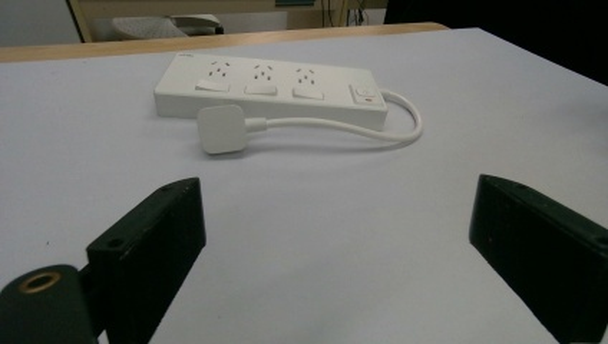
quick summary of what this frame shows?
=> A white power strip with its cord and plug lies on a white tabletop, with two dark gripper jaws in the foreground.
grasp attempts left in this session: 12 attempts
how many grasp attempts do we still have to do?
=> 12 attempts
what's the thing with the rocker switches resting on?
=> It's resting on a white tabletop.
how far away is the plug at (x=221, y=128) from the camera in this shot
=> 9.5 inches.
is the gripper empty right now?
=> Yes, there's nothing held between the jaws.
